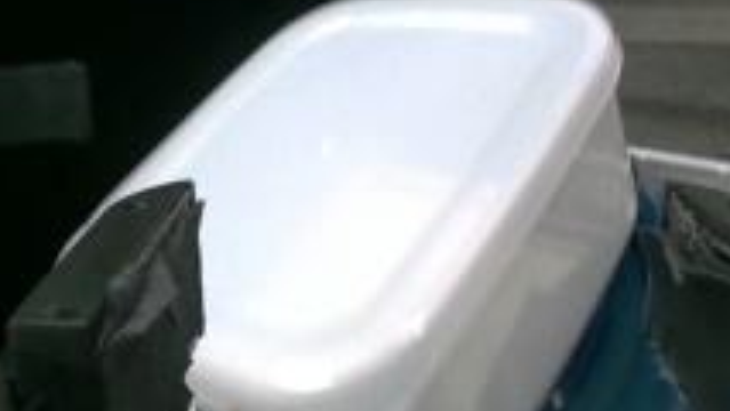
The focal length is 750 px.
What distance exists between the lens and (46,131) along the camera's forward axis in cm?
23.9

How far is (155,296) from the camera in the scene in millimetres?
84

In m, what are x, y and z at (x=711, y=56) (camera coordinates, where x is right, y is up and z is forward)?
(0.749, 0.323, 1.601)

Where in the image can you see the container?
(409, 227)

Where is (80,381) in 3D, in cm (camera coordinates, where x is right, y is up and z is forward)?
(-2.6, -1.6, 6.9)

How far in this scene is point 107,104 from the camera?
1.20 m

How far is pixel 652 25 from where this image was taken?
1749 mm

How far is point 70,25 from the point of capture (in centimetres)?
113.8

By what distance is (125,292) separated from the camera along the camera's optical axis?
7.6 centimetres

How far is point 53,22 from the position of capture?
3.675ft

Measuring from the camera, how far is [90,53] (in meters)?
1.17
